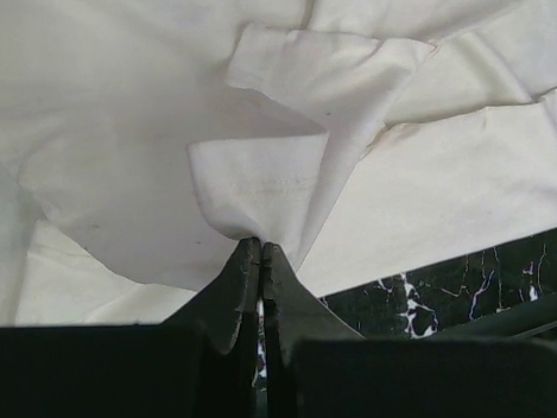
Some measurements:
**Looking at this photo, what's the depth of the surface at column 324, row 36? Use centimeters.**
25.8cm

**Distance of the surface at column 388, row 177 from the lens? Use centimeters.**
31.1cm

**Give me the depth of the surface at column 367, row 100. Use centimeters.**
26.8cm

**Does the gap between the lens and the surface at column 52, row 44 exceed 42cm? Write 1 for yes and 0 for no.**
0

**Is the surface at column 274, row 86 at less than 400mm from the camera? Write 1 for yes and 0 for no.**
1

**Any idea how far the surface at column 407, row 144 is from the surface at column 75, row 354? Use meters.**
0.299m

